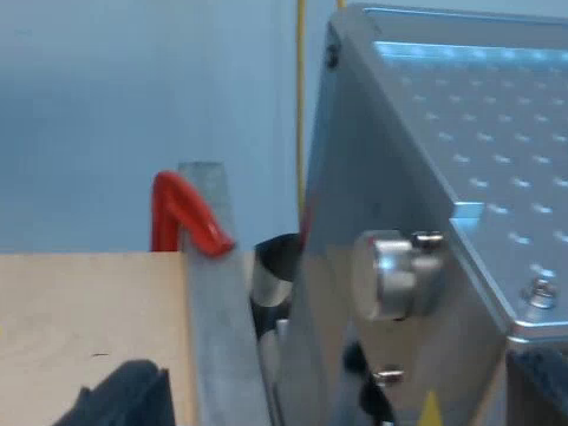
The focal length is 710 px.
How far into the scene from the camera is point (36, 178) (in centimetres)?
124.3

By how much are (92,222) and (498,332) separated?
1166 millimetres

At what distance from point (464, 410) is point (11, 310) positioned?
0.50 m

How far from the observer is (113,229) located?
131.8 centimetres

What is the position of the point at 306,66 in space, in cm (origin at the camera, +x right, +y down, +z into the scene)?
(3.7, -23.8, 118.0)

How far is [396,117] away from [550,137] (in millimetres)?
67

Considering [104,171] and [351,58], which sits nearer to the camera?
[351,58]

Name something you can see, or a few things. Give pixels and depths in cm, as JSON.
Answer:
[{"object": "espresso machine", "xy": [504, 161], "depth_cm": 28.1}]

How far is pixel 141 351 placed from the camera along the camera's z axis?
61.2cm

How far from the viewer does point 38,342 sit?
1.997 ft

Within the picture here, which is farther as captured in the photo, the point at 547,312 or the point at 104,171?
the point at 104,171

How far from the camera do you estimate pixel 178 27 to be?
1.14m

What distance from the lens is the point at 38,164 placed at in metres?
1.23

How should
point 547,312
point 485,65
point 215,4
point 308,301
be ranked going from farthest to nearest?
point 215,4
point 308,301
point 485,65
point 547,312

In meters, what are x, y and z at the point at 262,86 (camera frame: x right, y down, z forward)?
(-0.035, -0.211, 1.216)

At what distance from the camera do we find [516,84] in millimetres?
346

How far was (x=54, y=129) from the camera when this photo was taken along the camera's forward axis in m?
1.20
